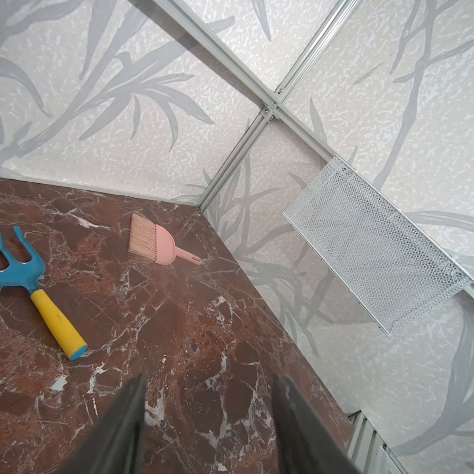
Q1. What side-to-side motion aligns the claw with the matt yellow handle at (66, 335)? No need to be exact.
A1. 18 cm to the left

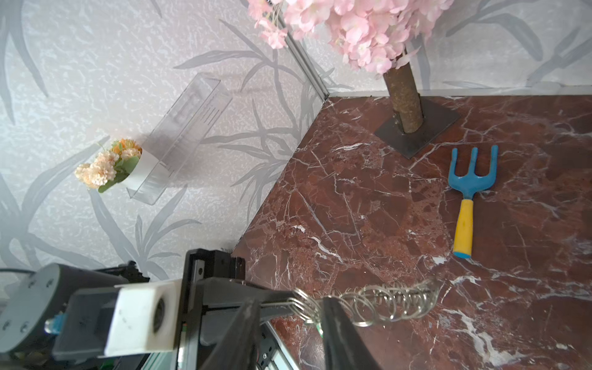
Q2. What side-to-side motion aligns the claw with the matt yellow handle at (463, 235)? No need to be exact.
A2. 31 cm to the right

